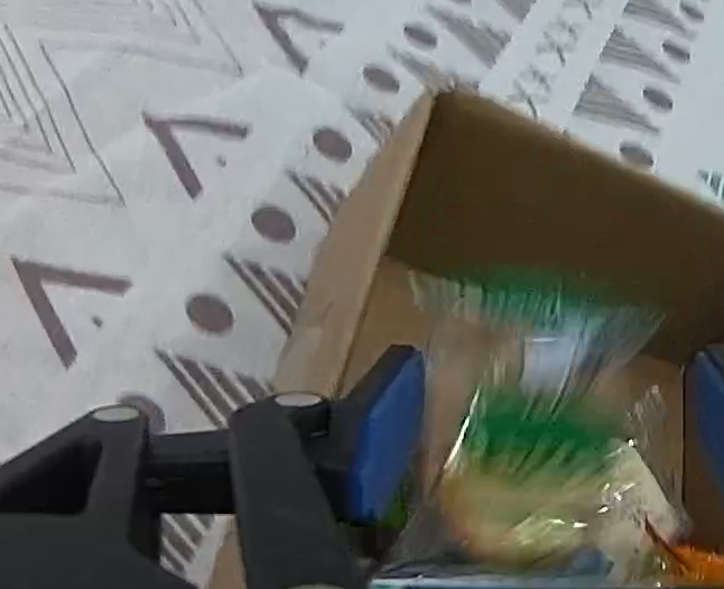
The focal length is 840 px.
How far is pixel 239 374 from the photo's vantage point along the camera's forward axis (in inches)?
11.31

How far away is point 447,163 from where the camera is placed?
10.30 inches

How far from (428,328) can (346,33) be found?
0.153 meters

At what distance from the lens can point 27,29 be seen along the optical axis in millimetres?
331

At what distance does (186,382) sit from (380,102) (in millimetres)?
153

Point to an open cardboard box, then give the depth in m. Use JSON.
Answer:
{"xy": [602, 224], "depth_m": 0.264}

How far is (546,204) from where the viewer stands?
26.4 centimetres

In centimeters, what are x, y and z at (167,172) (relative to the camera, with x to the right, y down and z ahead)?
(-7.6, -4.5, 31.6)

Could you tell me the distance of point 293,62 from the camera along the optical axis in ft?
1.170

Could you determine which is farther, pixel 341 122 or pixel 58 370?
pixel 341 122

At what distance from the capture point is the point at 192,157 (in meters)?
0.322

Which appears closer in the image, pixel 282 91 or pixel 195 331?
pixel 195 331

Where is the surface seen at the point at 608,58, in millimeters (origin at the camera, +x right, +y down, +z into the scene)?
(127, -123, 410)

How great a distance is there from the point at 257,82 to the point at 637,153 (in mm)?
184

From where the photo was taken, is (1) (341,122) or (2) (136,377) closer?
(2) (136,377)

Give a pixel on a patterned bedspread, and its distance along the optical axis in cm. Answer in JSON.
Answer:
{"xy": [8, 112], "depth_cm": 31.1}

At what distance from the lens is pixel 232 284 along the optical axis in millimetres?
302

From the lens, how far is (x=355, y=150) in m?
0.340

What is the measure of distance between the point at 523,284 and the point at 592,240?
1.48 inches

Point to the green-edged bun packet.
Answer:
(541,392)
